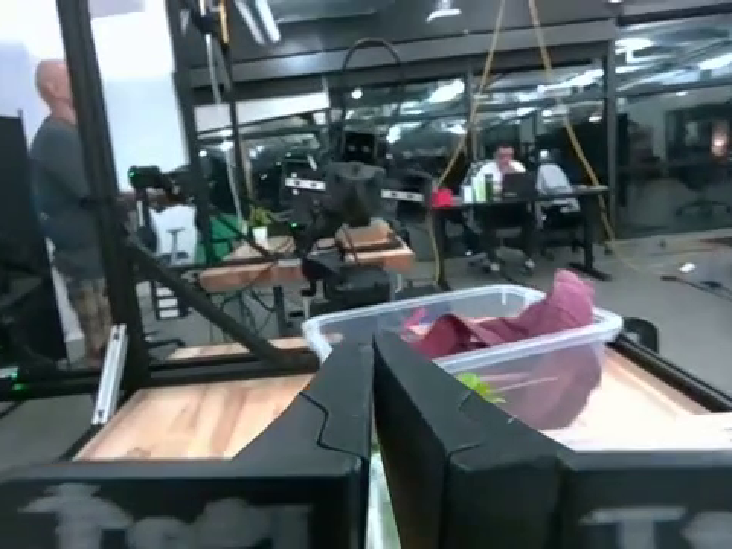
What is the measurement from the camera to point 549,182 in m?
4.504

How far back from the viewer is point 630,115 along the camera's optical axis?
4834 mm

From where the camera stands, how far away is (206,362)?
0.800 meters

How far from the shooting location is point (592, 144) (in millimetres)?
4849

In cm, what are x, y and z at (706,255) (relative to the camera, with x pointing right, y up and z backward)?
(285.1, 16.1, -432.2)

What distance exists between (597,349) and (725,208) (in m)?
5.675

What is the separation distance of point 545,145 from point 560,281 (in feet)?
15.621

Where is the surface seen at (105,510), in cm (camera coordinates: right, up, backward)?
(-1.8, -1.6, -3.3)

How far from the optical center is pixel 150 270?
0.724 metres

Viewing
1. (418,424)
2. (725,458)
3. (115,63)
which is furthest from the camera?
(115,63)

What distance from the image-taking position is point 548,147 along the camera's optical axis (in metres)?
4.820

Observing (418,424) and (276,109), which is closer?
(418,424)

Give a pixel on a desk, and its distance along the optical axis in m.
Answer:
(578,191), 4.356 m

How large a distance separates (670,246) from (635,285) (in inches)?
48.66

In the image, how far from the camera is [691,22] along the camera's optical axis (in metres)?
4.750

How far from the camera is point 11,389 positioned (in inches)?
30.38

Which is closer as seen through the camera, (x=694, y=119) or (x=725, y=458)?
(x=725, y=458)

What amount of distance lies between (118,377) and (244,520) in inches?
29.74
